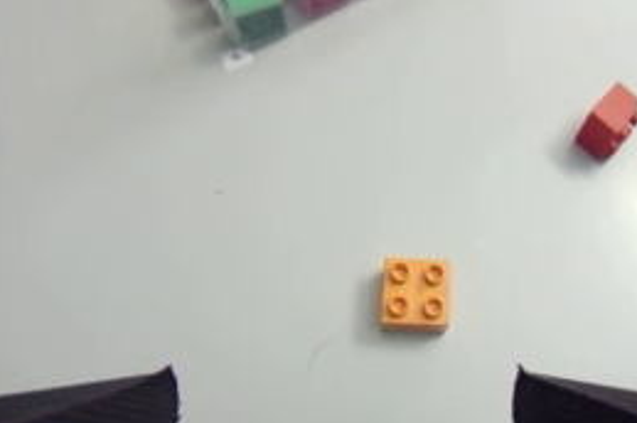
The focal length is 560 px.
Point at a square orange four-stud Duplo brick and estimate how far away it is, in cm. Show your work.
Position in the image: (411, 311)
Edge pixels: (414, 259), (414, 330)
Size in pixels = 330 - 259 = 71 px
Physical size ≈ 3.4 cm
Distance = focal length · physical size / size in pixels = 560 · 3.4 / 71 = 26.8 cm
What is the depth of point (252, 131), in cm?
31.6
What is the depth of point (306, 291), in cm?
28.1
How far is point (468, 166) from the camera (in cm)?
29.9
